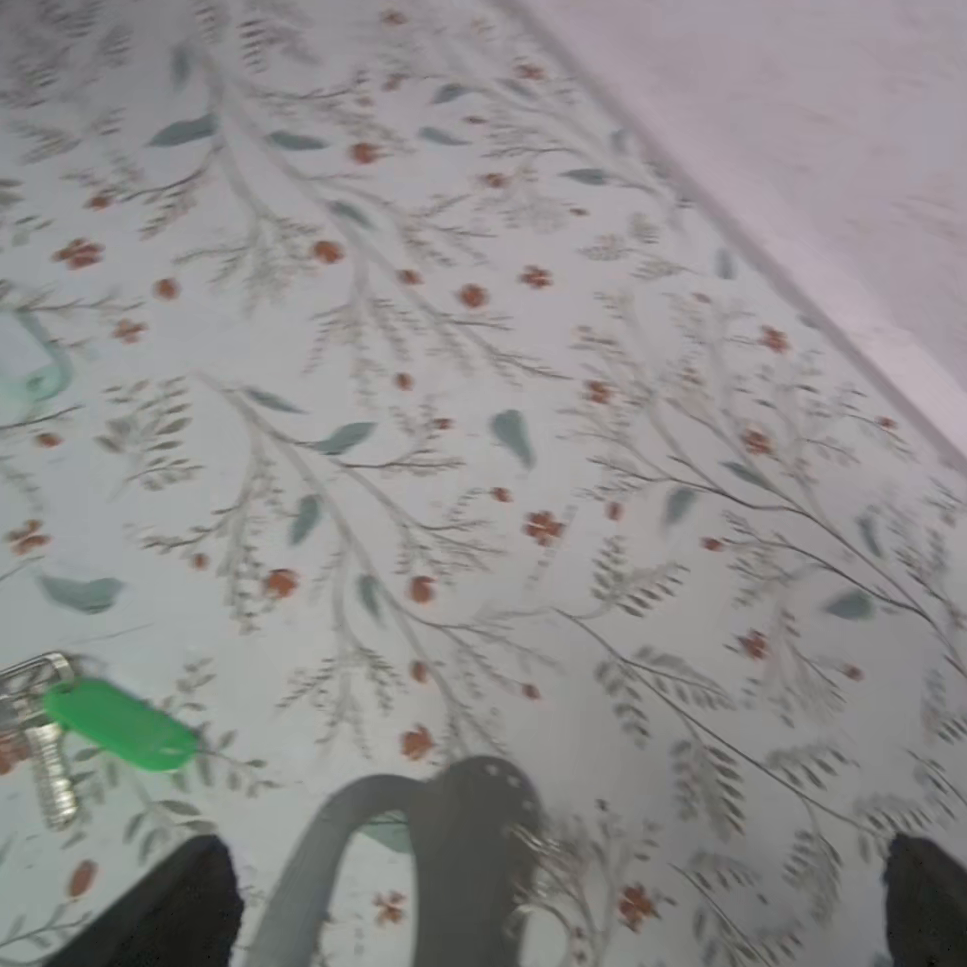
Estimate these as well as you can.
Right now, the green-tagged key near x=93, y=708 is 20.4 centimeters from the gripper tips.
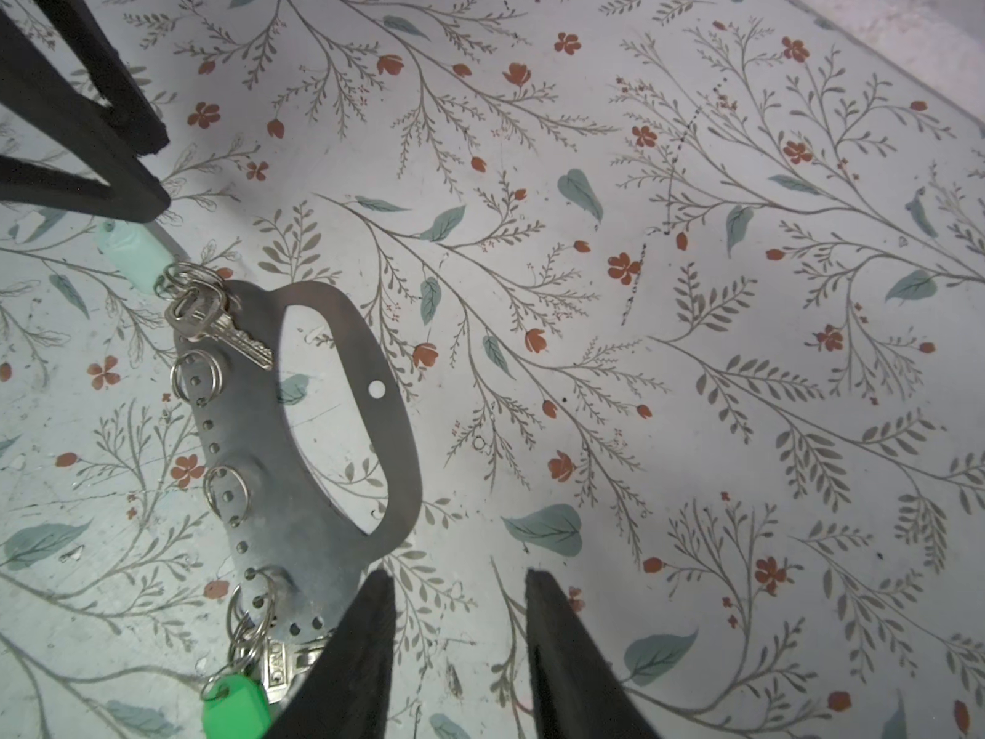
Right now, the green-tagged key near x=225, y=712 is 12.1 centimeters from the gripper tips.
